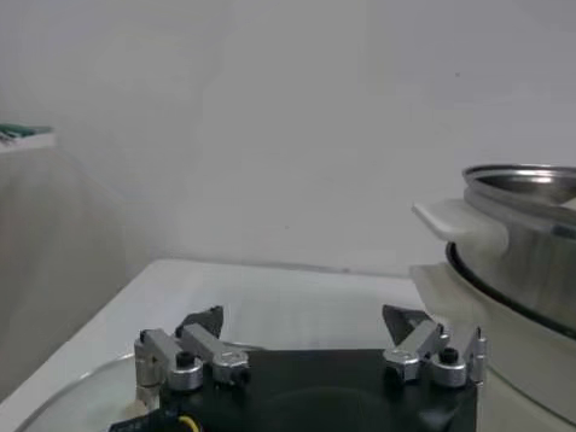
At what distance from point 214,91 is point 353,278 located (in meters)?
0.368

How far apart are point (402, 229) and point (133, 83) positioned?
1.590ft

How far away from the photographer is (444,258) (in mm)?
653

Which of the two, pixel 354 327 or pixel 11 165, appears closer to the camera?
pixel 354 327

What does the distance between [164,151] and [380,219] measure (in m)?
0.366

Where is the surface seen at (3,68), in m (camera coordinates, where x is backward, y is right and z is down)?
(-0.623, -0.454, -0.235)

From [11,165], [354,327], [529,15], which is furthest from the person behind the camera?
[11,165]

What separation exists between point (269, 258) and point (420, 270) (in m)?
0.363

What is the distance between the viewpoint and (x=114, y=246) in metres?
0.696

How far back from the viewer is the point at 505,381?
0.885 ft

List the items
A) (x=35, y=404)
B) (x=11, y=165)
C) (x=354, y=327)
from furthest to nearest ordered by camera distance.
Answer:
(x=11, y=165), (x=354, y=327), (x=35, y=404)

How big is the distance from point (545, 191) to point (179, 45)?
1.700ft

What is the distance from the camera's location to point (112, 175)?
659mm

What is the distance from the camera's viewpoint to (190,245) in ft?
2.244

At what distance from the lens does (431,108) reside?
58.8 cm

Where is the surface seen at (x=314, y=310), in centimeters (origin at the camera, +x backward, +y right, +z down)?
(-54.2, 3.6, 13.0)

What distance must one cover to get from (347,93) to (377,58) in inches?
2.50

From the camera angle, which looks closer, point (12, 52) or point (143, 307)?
point (143, 307)

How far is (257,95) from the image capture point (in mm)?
604

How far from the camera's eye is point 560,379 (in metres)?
0.233

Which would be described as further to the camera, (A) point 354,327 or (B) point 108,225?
(B) point 108,225

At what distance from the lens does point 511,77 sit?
1.860ft

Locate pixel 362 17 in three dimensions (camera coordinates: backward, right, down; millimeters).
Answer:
(-560, 105, -279)
